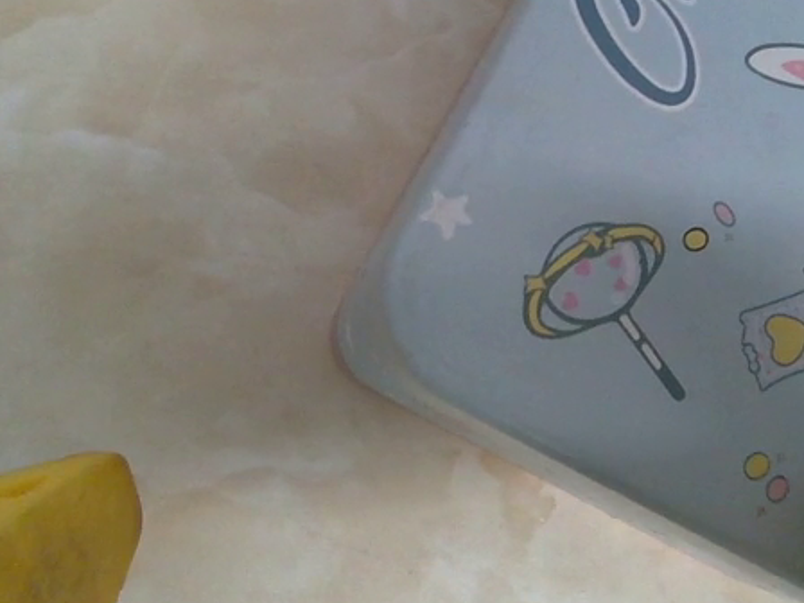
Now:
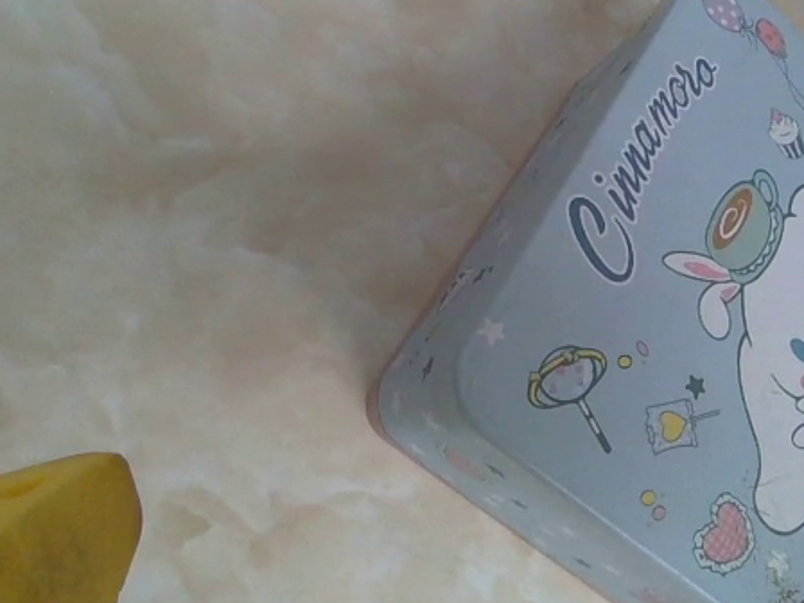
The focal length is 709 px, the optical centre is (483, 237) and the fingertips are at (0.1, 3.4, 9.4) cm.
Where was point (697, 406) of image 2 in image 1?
out of view
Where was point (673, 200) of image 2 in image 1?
out of view
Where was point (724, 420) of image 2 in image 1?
out of view
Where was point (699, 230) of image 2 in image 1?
[803, 7]
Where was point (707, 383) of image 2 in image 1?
out of view
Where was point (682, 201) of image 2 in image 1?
out of view
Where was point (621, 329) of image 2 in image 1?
[685, 184]
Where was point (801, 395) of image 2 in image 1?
out of view
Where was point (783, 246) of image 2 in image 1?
out of view
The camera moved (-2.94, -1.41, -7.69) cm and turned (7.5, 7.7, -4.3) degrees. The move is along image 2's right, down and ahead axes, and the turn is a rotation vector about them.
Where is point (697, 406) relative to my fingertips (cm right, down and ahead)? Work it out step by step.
Same point in image 1: out of view, so can't triangulate
Estimated depth ≈ 17.3 cm
Right of the camera = (x − centre x) × depth / focal length = (697 − 483) × 17.3 / 709 = 5.2 cm
Down from the camera = (y − centre y) × depth / focal length = (406 − 237) × 17.3 / 709 = 4.1 cm
Offset = (right, down, depth) − fingertips = (5.2, 4.1, 17.3) − (0.1, 3.4, 9.4) = (5.1, 0.7, 7.9) cm
Would closing now pinch that exact spot? no
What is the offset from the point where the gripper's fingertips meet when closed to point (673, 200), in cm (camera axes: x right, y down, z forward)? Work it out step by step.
Same point in image 1: out of view, so can't triangulate
Estimated depth ≈ 18.8 cm
Right of the camera = (x − centre x) × depth / focal length = (673 − 483) × 18.8 / 709 = 5.0 cm
Down from the camera = (y − centre y) × depth / focal length = (200 − 237) × 18.8 / 709 = -1.0 cm
Offset = (right, down, depth) − fingertips = (5.0, -1.0, 18.8) − (0.1, 3.4, 9.4) = (4.9, -4.4, 9.4) cm
Would closing now pinch that exact spot? no
